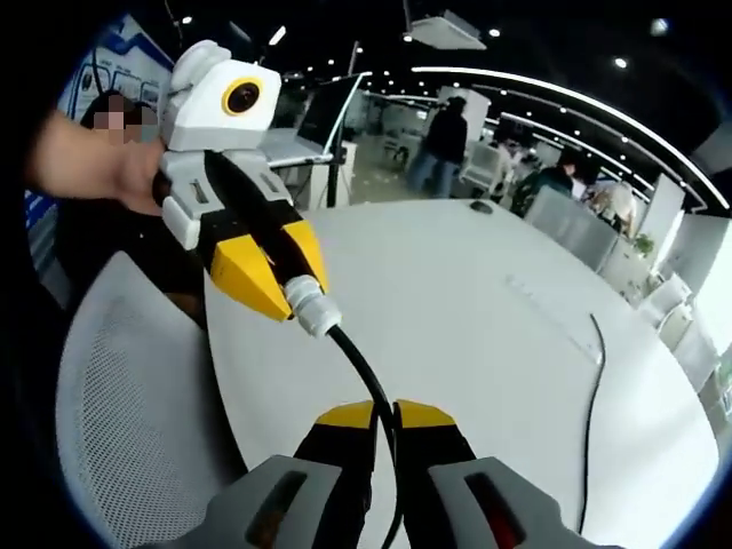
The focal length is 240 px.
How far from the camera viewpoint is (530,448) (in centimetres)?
20.9

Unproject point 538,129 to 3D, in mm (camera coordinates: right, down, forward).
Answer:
(3461, -3310, 3532)

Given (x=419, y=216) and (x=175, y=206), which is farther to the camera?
(x=419, y=216)

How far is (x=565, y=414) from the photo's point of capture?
0.246 metres

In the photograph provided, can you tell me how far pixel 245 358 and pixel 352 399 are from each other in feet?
0.477

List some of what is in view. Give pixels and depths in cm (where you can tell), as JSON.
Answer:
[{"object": "gland", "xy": [311, 307], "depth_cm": 11.1}, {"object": "cable", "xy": [360, 360]}]

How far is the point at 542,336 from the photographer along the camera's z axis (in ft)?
1.235

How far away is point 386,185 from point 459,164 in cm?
111.1

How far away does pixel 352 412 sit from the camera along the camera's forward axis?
88 mm

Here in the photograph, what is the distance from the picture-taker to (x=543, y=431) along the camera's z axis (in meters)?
0.227

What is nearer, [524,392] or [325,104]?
[524,392]

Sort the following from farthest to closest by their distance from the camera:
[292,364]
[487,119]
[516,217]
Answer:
1. [487,119]
2. [516,217]
3. [292,364]

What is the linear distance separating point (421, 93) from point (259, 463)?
6199mm

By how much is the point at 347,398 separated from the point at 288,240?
0.200 m

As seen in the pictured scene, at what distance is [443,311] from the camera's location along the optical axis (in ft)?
1.295

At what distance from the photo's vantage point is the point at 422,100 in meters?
4.200

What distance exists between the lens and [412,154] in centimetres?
393.7

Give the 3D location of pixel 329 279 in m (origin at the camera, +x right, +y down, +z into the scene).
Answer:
(-0.081, -0.007, 0.413)
